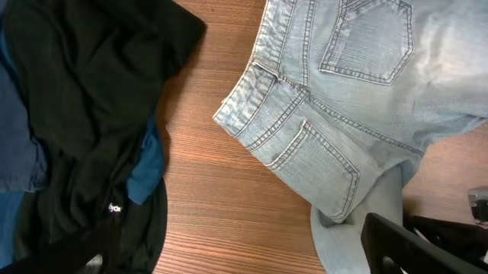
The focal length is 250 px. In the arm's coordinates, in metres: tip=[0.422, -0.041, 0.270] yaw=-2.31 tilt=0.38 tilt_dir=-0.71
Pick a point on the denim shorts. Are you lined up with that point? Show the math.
Denim shorts: at (361, 86)
Spot straight below the gripper: (245, 146)
Error right in the picture ≈ 0.163 m
Error up in the picture ≈ 0.090 m
Picture right, in the arm's axes = (cos(yaw), sin(yaw)) = (cos(-2.31), sin(-2.31)) = (-0.674, -0.739)
Picture up, in the arm's axes = (-sin(yaw), cos(yaw)) = (0.739, -0.674)
Move = error right × picture right + error up × picture up = 0.163 × (-0.674, -0.739) + 0.090 × (0.739, -0.674) = (-0.043, -0.181) m
Target = tip + move = (0.422, -0.041) + (-0.043, -0.181) = (0.379, -0.222) m
Length of the move = √((-0.043)² + (-0.181)²) = 0.186 m
Lined up (within 0.02 m)? 0.186 ≥ 0.02, so no
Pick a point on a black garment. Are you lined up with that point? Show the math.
Black garment: at (99, 49)
Spot straight below the gripper: (245, 146)
Error right in the picture ≈ -0.167 m
Error up in the picture ≈ 0.120 m
Picture right, in the arm's axes = (cos(yaw), sin(yaw)) = (cos(-2.31), sin(-2.31)) = (-0.674, -0.739)
Picture up, in the arm's axes = (-sin(yaw), cos(yaw)) = (0.739, -0.674)
Move = error right × picture right + error up × picture up = -0.167 × (-0.674, -0.739) + 0.120 × (0.739, -0.674) = (0.201, 0.043) m
Target = tip + move = (0.422, -0.041) + (0.201, 0.043) = (0.623, 0.002) m
Length of the move = √(0.201² + 0.043²) = 0.206 m
Lined up (within 0.02 m)? 0.206 ≥ 0.02, so no
